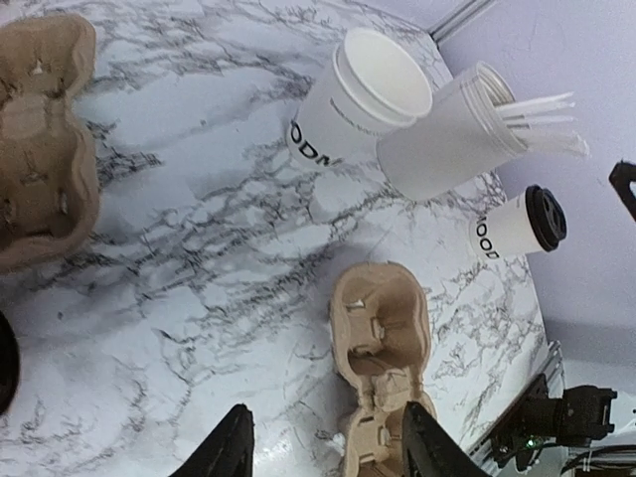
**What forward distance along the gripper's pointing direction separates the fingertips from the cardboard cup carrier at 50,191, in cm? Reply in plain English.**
12.1 centimeters more.

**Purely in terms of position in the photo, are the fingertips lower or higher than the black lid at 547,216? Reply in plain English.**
The fingertips are lower in the photo.

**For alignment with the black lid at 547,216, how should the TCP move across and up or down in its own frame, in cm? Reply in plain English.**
The in-plane displacement from the gripper axis to the black lid at 547,216 amounts to 26.7 centimeters to the right and 2.4 centimeters down.

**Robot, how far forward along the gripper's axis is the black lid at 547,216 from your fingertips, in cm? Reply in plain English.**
26.5 centimeters ahead.

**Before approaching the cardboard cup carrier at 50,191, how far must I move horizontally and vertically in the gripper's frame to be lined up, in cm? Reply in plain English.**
You'd move 19.9 centimeters to the left and 4.5 centimeters up.

